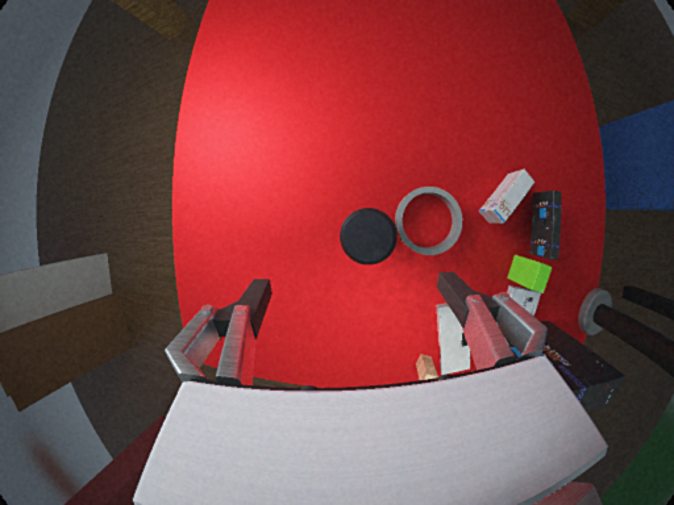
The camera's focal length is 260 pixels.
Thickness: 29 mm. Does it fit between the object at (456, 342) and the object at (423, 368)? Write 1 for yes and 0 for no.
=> 0
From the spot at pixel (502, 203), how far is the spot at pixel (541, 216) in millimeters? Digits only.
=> 88
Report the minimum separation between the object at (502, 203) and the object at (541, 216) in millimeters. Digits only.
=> 30
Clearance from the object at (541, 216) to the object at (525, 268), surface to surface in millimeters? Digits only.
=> 12
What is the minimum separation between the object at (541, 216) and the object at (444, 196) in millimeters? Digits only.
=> 132
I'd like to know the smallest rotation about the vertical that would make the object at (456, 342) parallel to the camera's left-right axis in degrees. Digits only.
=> 79
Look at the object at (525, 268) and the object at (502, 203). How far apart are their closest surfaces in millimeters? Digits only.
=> 69
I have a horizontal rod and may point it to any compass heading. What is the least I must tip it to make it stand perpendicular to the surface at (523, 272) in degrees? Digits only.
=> 0
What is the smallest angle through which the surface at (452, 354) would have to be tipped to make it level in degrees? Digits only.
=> 0
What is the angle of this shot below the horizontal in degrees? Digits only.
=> 79
